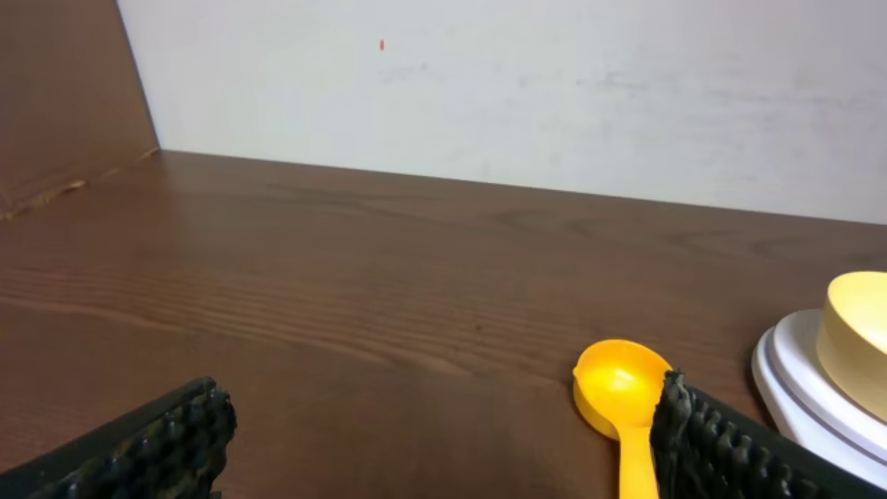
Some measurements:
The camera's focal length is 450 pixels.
The distance separating the small yellow handled scoop at 620,391 from the fingertips is 25.4 cm.
The forward distance from the fingertips along the approach axis to the pale yellow-green bowl at 859,319 is 14.2 cm.
To center on the pale yellow-green bowl at 859,319, the arm must translate right.
